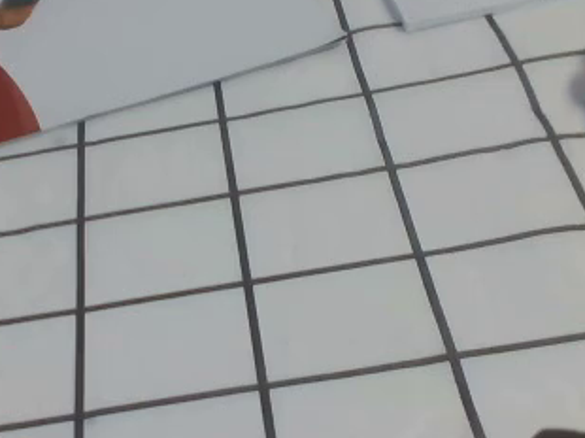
From the viewpoint of this photo, the spot at (270, 101) is 40 cm away.
Measured from the camera, the closer of the spot at (133, 353) and the spot at (502, 67) is the spot at (133, 353).
From the lens, the spot at (10, 165) is about 39 cm away.
